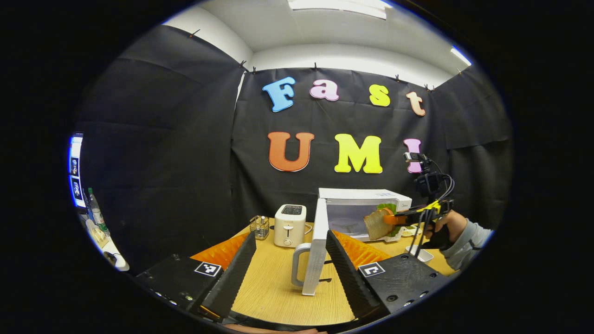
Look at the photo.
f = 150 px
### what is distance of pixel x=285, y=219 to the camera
approximately 48.0 cm

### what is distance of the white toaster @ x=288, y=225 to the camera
approximately 47.5 cm

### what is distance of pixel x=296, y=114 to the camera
approximately 94.7 cm

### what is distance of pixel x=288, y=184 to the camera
approximately 92.3 cm

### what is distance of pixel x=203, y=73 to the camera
approximately 59.8 cm

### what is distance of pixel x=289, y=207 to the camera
approximately 61.2 cm

